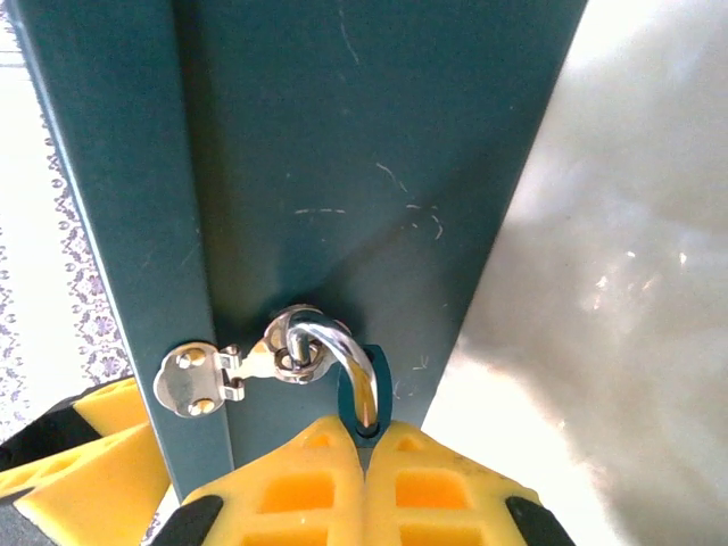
The camera is separated from the spot at pixel [618, 307] by 7.0 centimeters.
The small metal hasp @ [196, 377] lies at roughly 8.9 centimeters from the camera.
Between the padlock @ [378, 381] and the spot at pixel [272, 519], the one lying at greater depth is the padlock @ [378, 381].
Looking through the camera, the box @ [340, 171] is about 7.4 centimeters away.
Between the spot at pixel [297, 362] and the spot at pixel [637, 17], the more distant from the lens is the spot at pixel [297, 362].
Relative to the camera, the spot at pixel [610, 403] sits at a depth of 7.5 centimeters.
Relative to the camera, the spot at pixel [249, 504] sits at a depth of 6.2 centimeters.
Seen from the camera, the spot at pixel [447, 91] lies at a depth of 7.2 centimeters.
